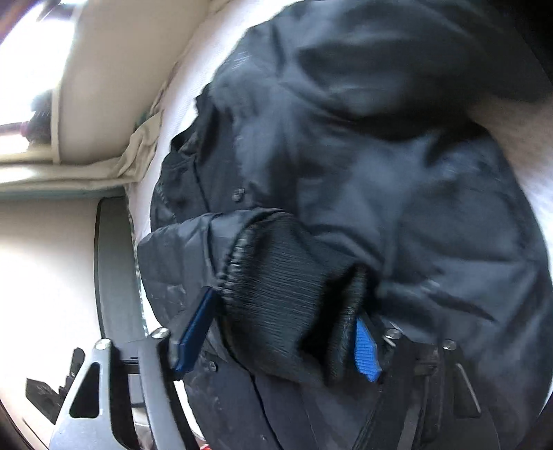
> How much distance separates the camera from the jacket seen at (397, 155)?
8 cm.
> How far does the camera sit from point (135, 309)?
79 cm.
> Determine whether point (294, 337) or point (275, 137) is closer to the camera.
Point (294, 337).
> Depth to point (297, 302), please.
9 cm.
> So how far away from us is point (140, 294) in this picture?
84 cm.
